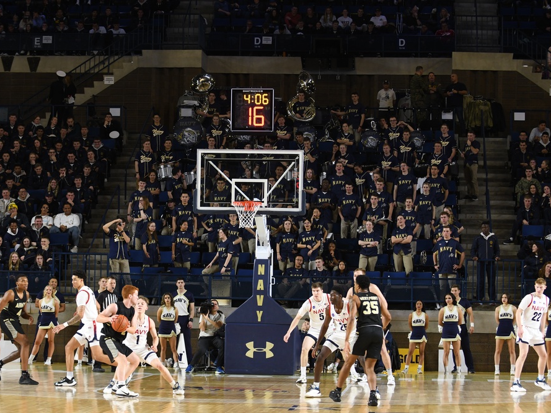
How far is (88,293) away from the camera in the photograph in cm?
1705

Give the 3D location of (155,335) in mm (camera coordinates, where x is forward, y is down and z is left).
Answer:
(16020, 2168, 2022)

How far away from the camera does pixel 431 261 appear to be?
2334cm

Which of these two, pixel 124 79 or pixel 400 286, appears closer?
pixel 400 286

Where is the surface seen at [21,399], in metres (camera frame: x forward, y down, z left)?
(15.06, 3.06, 4.03)

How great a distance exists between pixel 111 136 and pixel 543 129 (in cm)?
1265

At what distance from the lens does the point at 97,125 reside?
2932cm

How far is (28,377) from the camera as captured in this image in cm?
1730

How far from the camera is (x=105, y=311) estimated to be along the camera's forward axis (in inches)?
611

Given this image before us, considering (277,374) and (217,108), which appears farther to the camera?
(217,108)

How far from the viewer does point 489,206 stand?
2607 cm

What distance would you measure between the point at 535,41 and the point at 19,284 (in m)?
18.9

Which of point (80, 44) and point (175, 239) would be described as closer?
point (175, 239)

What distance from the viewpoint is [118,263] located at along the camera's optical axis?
910 inches

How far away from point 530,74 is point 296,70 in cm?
750

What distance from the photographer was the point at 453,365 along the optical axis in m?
21.9

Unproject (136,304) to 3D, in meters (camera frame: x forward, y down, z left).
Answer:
(15.56, 1.61, 2.27)

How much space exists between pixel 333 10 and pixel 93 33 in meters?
7.99

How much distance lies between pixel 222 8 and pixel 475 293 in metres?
14.4

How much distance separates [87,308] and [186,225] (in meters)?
6.61

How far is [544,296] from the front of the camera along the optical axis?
17.6 m

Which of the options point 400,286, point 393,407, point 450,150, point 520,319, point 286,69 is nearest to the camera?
point 393,407

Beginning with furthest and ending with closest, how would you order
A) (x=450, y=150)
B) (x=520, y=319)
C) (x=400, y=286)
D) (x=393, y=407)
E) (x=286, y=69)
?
(x=286, y=69), (x=450, y=150), (x=400, y=286), (x=520, y=319), (x=393, y=407)
